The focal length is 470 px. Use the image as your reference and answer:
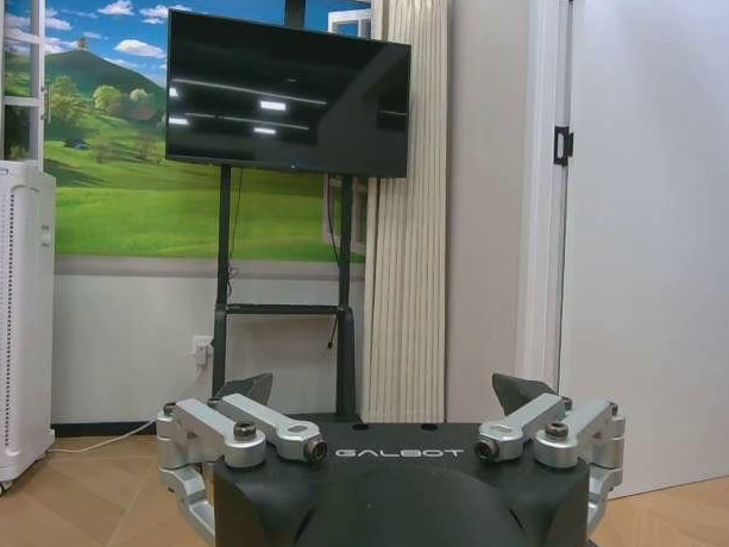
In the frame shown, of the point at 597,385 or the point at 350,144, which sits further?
the point at 350,144

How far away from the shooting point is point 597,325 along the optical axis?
1.564 meters

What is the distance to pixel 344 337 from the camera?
1.959m

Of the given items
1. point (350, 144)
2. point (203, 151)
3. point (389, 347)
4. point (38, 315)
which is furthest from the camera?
point (389, 347)

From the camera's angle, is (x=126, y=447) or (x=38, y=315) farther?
(x=126, y=447)

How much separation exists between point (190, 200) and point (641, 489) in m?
2.095

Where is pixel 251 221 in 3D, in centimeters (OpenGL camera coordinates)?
(-50.7, 23.1, -208.3)

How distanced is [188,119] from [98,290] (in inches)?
32.78

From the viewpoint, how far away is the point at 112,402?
199.3cm

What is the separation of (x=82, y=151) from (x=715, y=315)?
2.579m

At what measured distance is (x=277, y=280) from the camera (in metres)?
2.123

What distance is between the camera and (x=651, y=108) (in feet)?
5.212

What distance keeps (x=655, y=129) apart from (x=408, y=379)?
4.526ft

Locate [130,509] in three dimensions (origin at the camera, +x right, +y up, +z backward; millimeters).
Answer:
(-736, -743, -1435)

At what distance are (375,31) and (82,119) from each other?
1297 mm

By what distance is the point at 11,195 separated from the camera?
4.659ft

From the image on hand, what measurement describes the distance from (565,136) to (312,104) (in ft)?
3.176

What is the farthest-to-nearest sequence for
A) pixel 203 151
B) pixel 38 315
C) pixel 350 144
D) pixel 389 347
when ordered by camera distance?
pixel 389 347 > pixel 350 144 > pixel 203 151 > pixel 38 315

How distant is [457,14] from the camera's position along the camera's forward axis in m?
2.085

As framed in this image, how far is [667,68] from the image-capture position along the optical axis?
1600mm

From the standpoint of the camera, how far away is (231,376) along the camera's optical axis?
208.3cm

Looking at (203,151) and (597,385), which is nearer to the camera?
(597,385)

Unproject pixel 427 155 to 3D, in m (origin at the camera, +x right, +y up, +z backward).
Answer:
(0.284, 0.533, -2.100)
